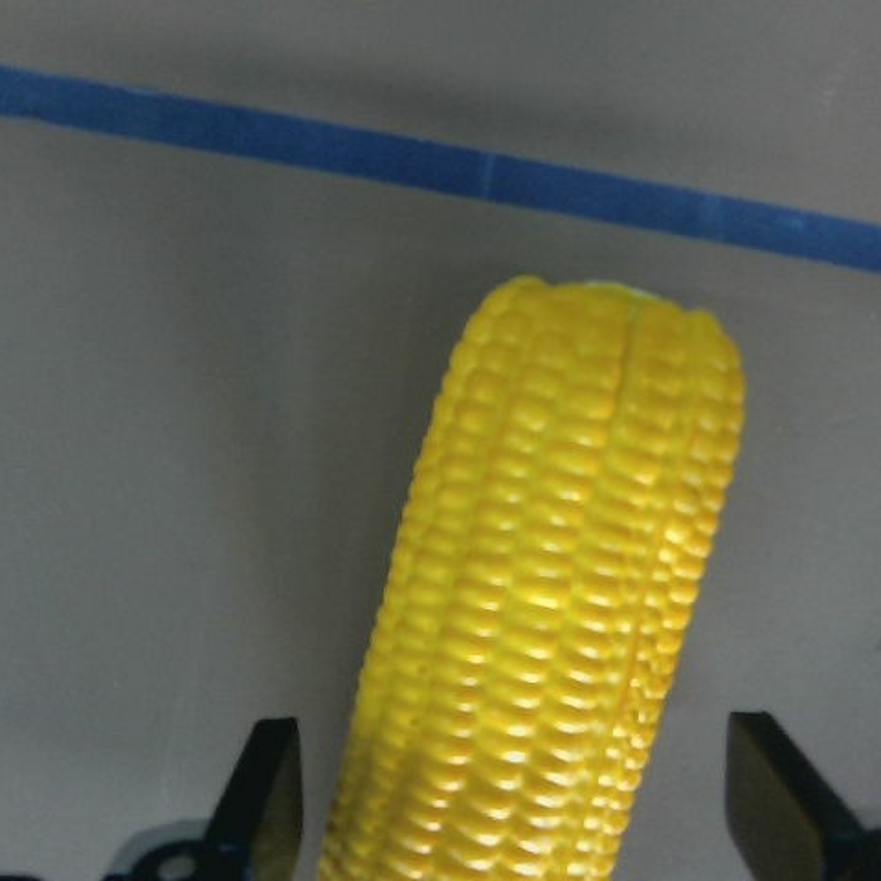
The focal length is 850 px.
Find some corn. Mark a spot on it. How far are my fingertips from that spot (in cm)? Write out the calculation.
Where the fingertips would meet: pixel (507, 748), depth ≈ 16.0 cm
Corn: pixel (573, 476), depth ≈ 12.4 cm
Ahead = object depth - fingertip depth = 12.4 - 16.0 = -3.6 cm
Right of the fingertips ≈ 0.7 cm
Down from the fingertips ≈ -5.3 cm
Distance = √(ahead² + right² + down²) = √((-3.6)² + 0.7² + (-5.3)²) = 6.4 cm
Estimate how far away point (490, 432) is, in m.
0.129
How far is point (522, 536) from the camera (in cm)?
12.5
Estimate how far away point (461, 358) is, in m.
0.138
